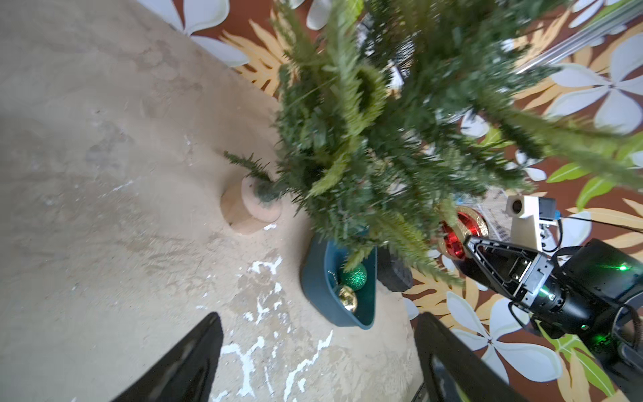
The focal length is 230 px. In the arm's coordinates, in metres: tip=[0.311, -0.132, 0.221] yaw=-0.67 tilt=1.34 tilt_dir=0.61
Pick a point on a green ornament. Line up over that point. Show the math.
Green ornament: at (353, 278)
Where the gripper would land: (133, 371)
Offset right in the picture ~ 0.307 m
Offset up in the picture ~ 0.168 m
Picture right, in the arm's axes = (cos(yaw), sin(yaw)) = (cos(-0.67), sin(-0.67)) = (0.784, -0.621)
Picture up, in the arm's axes = (-sin(yaw), cos(yaw)) = (0.621, 0.784)
Move = offset right * picture right + offset up * picture up = 0.307 * (0.784, -0.621) + 0.168 * (0.621, 0.784) = (0.345, -0.059) m
New position = tip + move = (0.311, -0.132) + (0.345, -0.059) = (0.656, -0.191) m
Distance to move = sqrt(0.345**2 + (-0.059)**2) = 0.350 m
Already lined up (within 0.02 m)? 0.350 >= 0.02, so no
